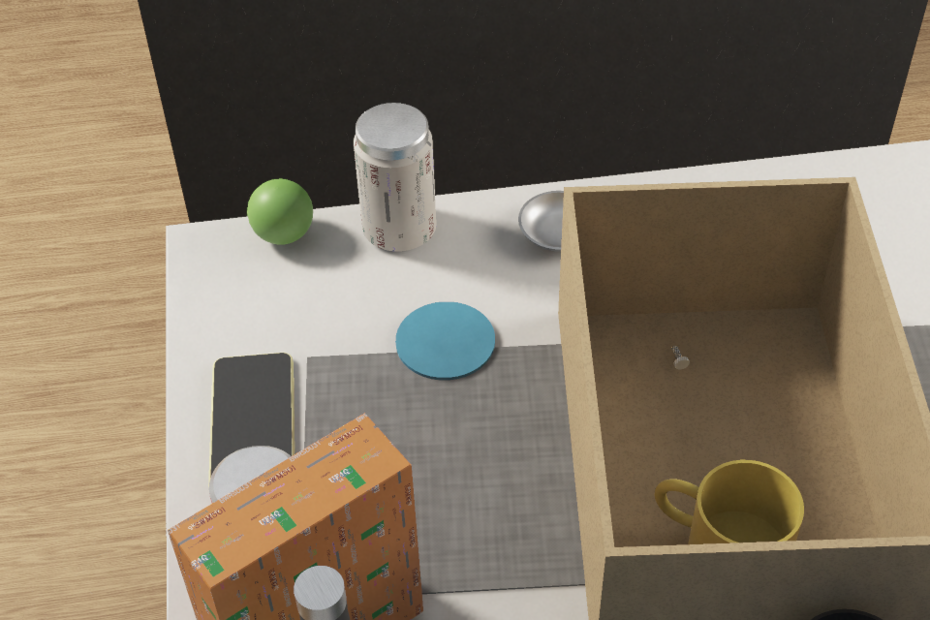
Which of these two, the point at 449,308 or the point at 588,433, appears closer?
the point at 588,433

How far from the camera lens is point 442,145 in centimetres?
175.0

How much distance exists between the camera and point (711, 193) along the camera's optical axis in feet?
4.093

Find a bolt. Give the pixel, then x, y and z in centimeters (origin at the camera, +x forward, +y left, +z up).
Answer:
[679,359], at (131.1, -20.1, -4.7)

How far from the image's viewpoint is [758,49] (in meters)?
1.707

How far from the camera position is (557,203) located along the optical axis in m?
1.462

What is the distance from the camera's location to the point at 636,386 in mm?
1308

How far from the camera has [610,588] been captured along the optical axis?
1028 mm

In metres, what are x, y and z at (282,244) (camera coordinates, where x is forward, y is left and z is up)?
(1.430, 0.186, 0.067)

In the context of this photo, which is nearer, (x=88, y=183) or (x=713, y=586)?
(x=713, y=586)

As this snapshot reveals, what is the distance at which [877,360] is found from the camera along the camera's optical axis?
1.179 metres

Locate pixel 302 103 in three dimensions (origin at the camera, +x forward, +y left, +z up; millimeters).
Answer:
(1669, 193, 246)

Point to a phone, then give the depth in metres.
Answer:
(251, 404), 1.295 metres

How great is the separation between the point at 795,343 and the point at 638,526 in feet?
0.862

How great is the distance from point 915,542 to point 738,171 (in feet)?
1.954

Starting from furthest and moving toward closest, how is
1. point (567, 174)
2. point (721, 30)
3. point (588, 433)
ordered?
1. point (567, 174)
2. point (721, 30)
3. point (588, 433)

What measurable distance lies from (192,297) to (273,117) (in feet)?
1.180

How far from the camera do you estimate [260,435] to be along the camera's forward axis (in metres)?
1.272

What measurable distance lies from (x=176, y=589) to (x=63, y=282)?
1.241 metres
